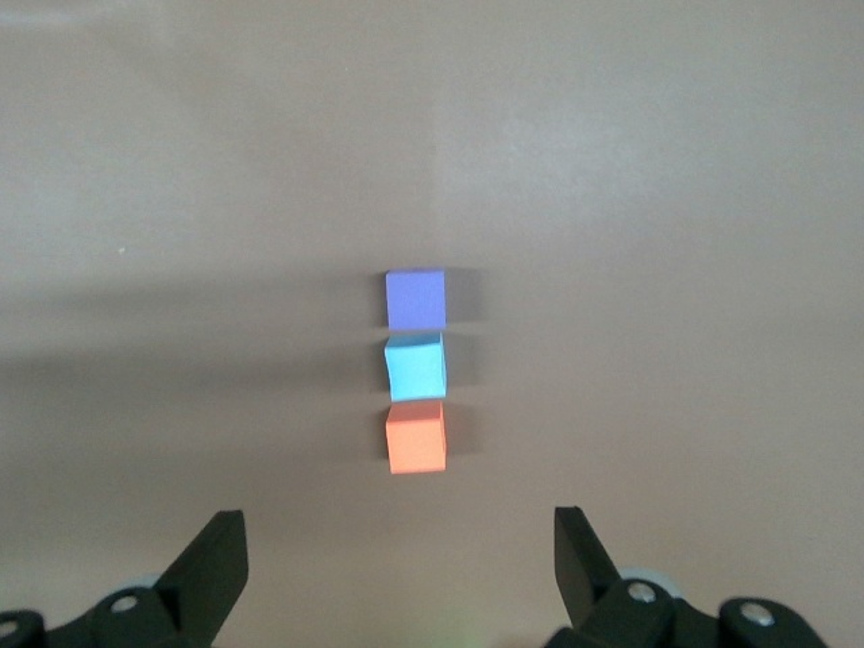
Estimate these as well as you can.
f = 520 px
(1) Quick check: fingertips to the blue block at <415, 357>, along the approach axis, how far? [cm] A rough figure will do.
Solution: 42 cm
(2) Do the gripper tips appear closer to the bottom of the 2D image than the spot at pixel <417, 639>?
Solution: no
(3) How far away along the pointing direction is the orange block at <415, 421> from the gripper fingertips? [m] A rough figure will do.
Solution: 0.42 m
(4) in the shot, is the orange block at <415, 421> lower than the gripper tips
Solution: no
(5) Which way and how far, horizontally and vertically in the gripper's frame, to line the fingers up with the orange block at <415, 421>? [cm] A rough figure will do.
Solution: left by 1 cm, down by 10 cm
